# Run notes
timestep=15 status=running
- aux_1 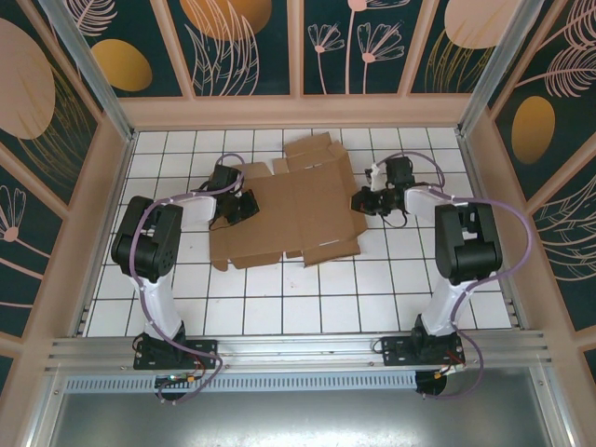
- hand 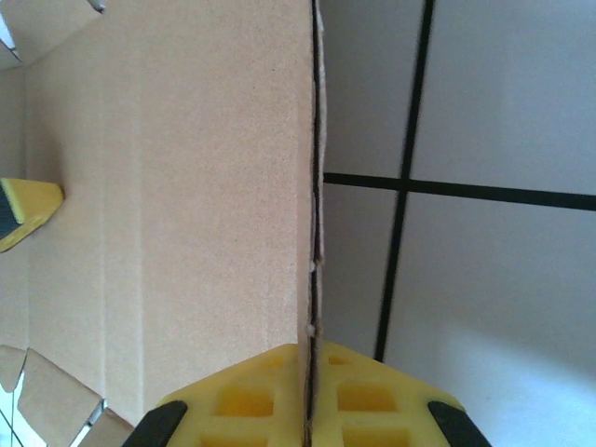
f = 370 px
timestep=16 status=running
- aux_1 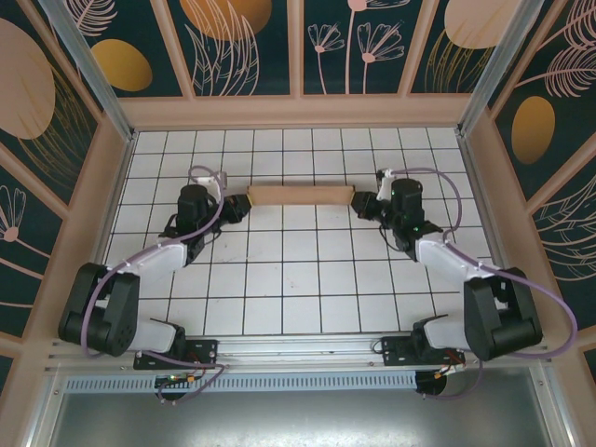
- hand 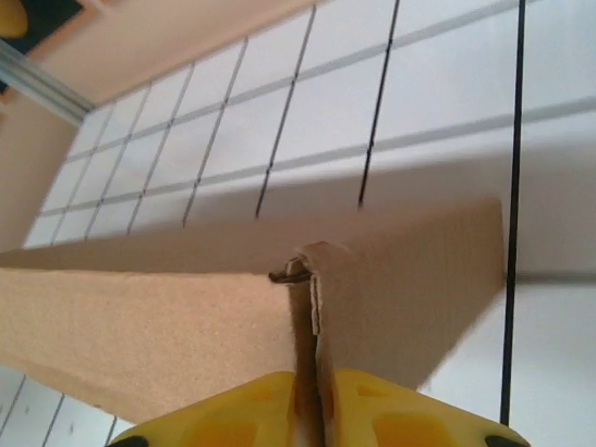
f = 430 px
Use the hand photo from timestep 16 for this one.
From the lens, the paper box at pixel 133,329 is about one hundred thirty-one millimetres away.
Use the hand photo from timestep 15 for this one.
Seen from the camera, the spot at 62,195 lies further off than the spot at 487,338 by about one hundred eighty-seven millimetres.
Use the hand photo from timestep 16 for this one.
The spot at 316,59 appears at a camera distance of four hundred eight millimetres.
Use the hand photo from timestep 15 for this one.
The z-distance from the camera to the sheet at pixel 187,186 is one hundred ninety-two millimetres.
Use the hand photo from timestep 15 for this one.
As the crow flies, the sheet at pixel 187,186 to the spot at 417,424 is one hundred sixty-four millimetres.
